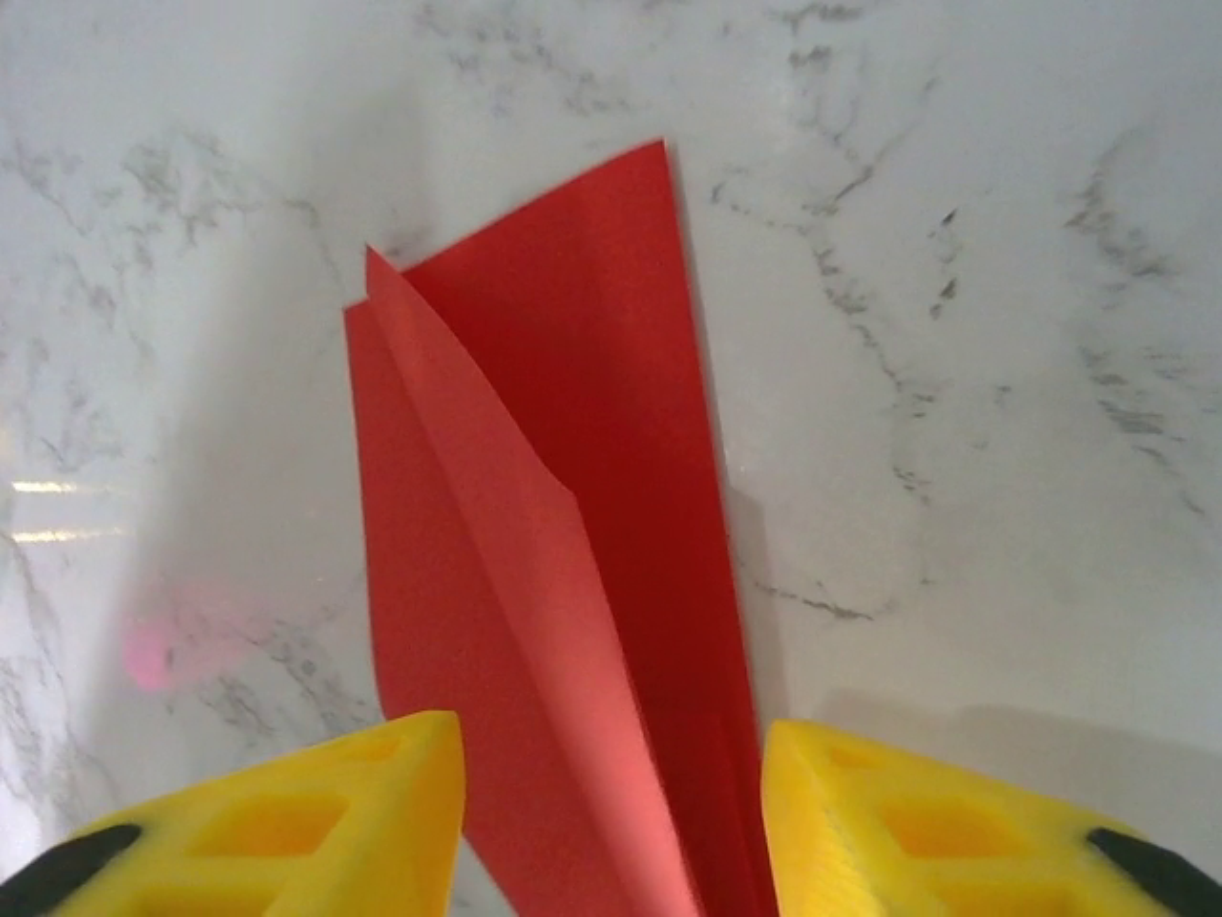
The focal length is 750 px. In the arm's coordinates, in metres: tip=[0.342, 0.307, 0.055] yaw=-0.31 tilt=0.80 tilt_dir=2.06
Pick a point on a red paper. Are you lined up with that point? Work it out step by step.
Red paper: at (566, 300)
Going straight down, the gripper lands at: (744, 705)
Gap right in the image ≈ -0.035 m
Gap up in the image ≈ 0.072 m
Image right, in the arm's axes = (cos(yaw), sin(yaw)) = (cos(-0.31), sin(-0.31)) = (0.952, -0.305)
Image up, in the arm's axes = (-sin(yaw), cos(yaw)) = (0.305, 0.952)
Move = gap right × image right + gap up × image up = -0.035 × (0.952, -0.305) + 0.072 × (0.305, 0.952) = (-0.011, 0.079) m
Goal = tip + move = (0.342, 0.307) + (-0.011, 0.079) = (0.331, 0.386) m
Distance to move = √((-0.011)² + 0.079²) = 0.080 m
Lined up (within 0.02 m)? 0.080 ≥ 0.02, so no
